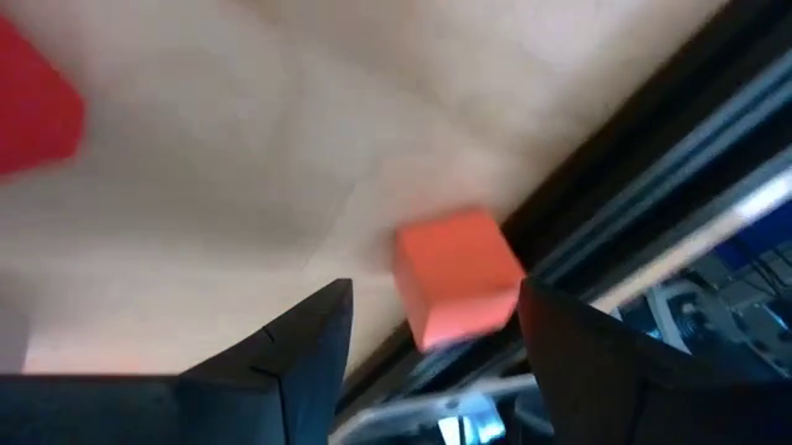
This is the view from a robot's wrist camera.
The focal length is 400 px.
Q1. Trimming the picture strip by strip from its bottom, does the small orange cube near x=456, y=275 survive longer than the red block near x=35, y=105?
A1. no

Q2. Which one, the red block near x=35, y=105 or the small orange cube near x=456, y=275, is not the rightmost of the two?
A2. the red block

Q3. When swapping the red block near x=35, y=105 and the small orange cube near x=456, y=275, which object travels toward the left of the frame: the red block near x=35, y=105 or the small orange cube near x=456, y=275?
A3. the small orange cube

